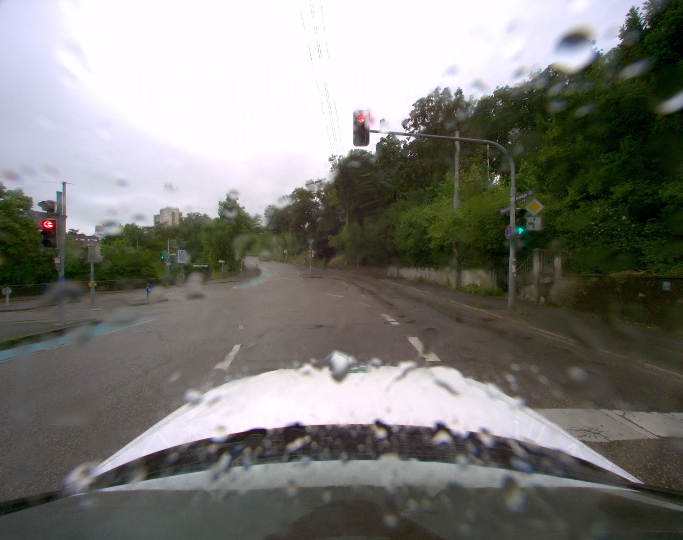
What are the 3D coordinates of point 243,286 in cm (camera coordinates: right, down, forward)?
(-818, 142, 2043)

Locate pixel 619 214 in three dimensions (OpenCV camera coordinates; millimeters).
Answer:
(7276, -1421, 6801)

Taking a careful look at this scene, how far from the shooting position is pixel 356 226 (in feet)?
117

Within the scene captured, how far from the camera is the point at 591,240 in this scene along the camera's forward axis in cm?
749

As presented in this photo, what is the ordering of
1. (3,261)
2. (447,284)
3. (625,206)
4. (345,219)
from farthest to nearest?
(345,219) > (3,261) > (447,284) > (625,206)

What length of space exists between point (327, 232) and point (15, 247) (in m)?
38.4

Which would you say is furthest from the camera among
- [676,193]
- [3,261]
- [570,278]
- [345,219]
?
[345,219]

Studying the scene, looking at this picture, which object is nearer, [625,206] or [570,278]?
[625,206]

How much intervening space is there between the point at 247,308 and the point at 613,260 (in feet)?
38.2

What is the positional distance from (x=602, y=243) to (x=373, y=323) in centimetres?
688

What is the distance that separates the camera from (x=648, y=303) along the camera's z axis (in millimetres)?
6040

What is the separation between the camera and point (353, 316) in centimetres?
804

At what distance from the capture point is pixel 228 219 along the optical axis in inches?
1430

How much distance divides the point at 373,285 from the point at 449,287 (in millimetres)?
5409

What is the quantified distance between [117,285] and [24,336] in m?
20.5

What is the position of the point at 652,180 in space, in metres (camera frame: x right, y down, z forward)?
(8.22, -2.33, 6.86)

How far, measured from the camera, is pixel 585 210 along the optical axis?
7.99m

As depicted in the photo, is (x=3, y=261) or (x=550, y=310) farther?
(x=3, y=261)

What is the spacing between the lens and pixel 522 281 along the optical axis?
1192 centimetres

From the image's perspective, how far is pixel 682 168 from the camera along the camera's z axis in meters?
5.65

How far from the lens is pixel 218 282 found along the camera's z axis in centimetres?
2571

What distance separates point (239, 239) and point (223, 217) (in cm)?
387

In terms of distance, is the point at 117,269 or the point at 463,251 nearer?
the point at 463,251
